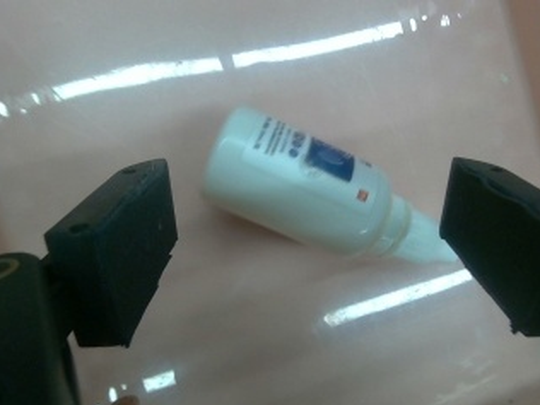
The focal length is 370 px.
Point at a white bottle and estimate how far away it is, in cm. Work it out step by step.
Location: (284, 180)
Edges: (315, 245), (355, 158)
Size in the image = sqrt((355 - 315)**2 + (245 - 158)**2) = 96 px
Physical size ~ 2.7 cm
Distance from the camera = focal length * physical size / size in the image = 370 * 2.7 / 96 = 10.4 cm
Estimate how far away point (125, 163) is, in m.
0.122
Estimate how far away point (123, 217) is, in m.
0.075
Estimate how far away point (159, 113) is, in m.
0.124
